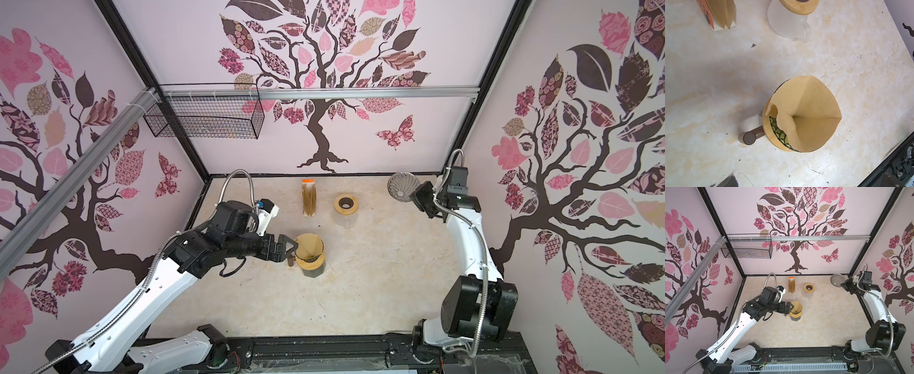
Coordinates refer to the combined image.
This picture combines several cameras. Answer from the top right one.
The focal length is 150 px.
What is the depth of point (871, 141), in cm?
43.9
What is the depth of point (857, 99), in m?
0.451
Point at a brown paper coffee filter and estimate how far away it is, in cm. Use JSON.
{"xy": [807, 113], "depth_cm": 24.9}
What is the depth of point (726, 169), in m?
0.289
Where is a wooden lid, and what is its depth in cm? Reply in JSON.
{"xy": [793, 6], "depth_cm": 31.1}
